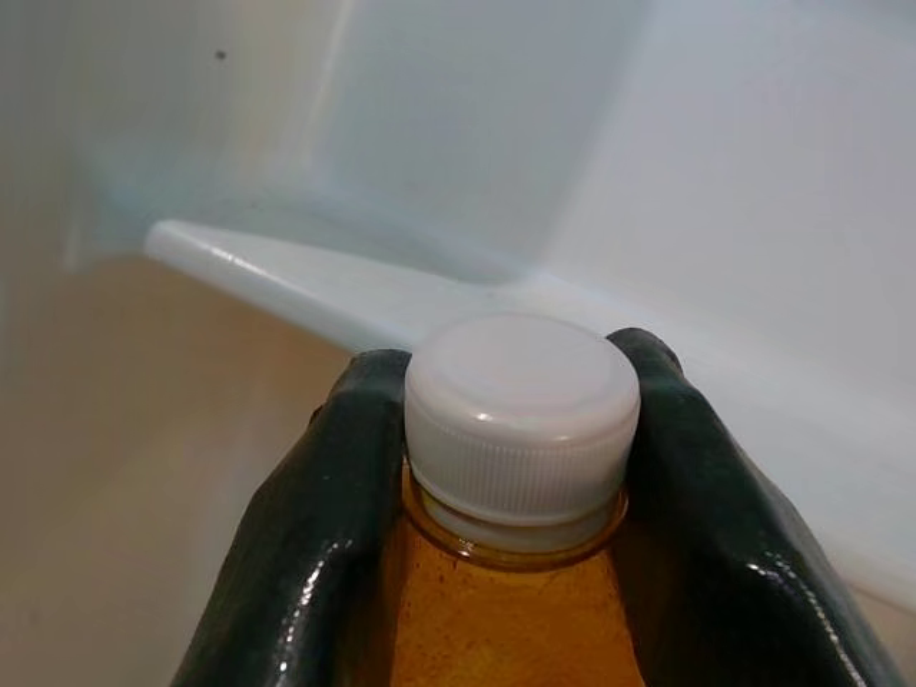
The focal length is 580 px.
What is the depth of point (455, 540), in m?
0.069
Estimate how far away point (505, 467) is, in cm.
6.3
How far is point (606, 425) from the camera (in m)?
0.065
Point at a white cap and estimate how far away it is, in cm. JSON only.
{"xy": [521, 415], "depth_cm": 6.4}
